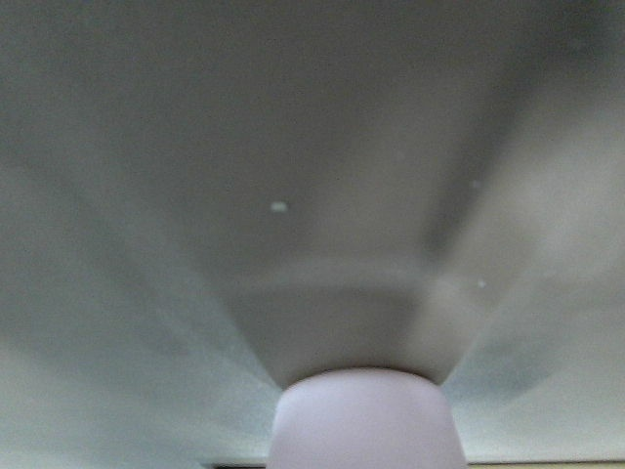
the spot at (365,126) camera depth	0.063 m
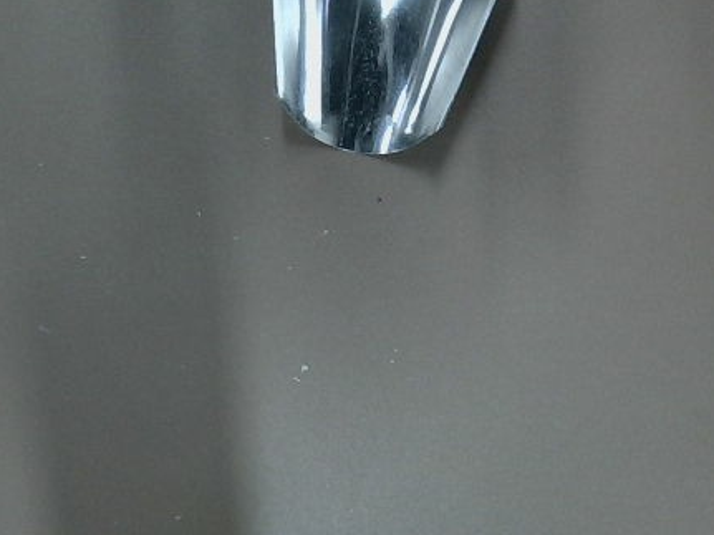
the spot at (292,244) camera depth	0.334 m
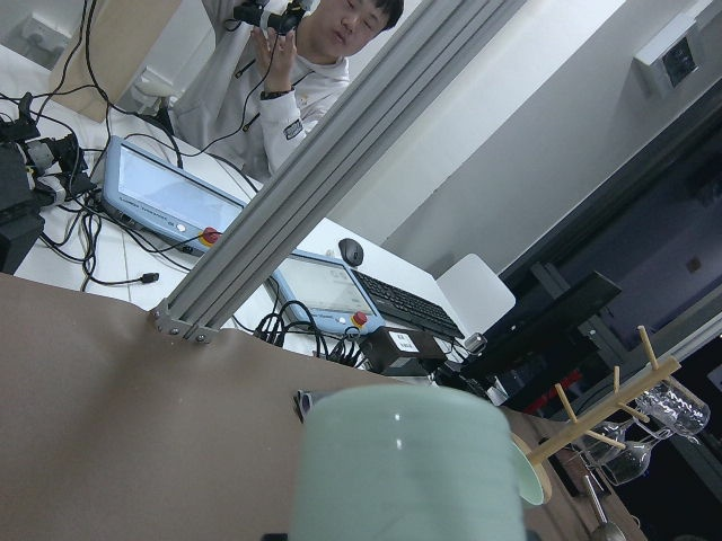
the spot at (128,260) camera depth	0.772 m
